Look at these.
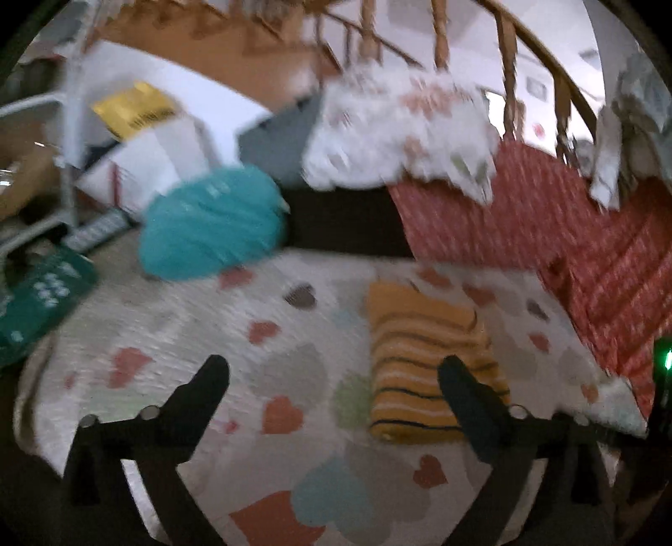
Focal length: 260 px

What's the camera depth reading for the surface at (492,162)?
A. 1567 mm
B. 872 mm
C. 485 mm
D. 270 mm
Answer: C
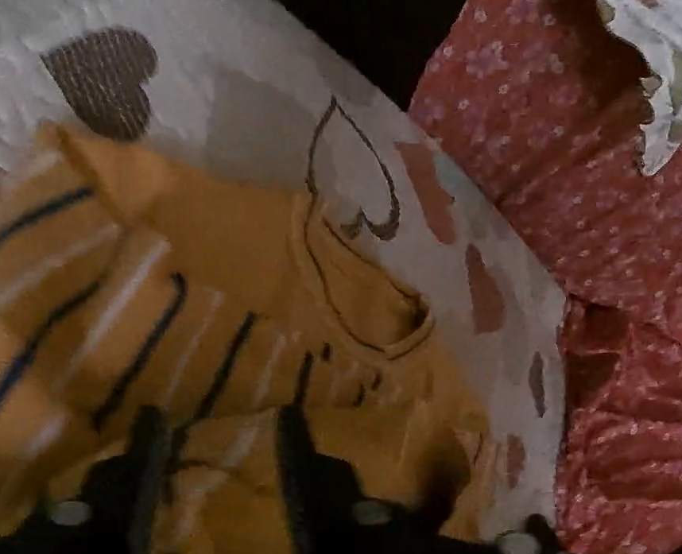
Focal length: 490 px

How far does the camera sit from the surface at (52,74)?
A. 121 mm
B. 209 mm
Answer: B
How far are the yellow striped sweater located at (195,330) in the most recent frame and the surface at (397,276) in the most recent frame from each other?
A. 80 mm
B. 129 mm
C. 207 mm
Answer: C
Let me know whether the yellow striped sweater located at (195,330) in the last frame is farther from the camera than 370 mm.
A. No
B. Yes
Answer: A
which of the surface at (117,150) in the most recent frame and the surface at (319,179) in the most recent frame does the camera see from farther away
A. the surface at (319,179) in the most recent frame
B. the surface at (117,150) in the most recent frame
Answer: A
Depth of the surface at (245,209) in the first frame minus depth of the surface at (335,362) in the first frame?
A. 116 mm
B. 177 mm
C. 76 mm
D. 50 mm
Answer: B
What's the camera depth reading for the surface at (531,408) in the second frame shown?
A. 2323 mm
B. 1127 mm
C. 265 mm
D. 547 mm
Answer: D
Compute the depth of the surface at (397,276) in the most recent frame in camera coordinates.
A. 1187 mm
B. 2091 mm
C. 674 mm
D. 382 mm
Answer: D
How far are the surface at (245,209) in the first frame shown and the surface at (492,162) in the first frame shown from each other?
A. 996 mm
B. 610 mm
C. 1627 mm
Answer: B
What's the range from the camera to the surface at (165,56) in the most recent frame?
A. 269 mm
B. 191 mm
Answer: A
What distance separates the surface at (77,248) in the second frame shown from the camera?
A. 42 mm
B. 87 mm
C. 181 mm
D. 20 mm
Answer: C
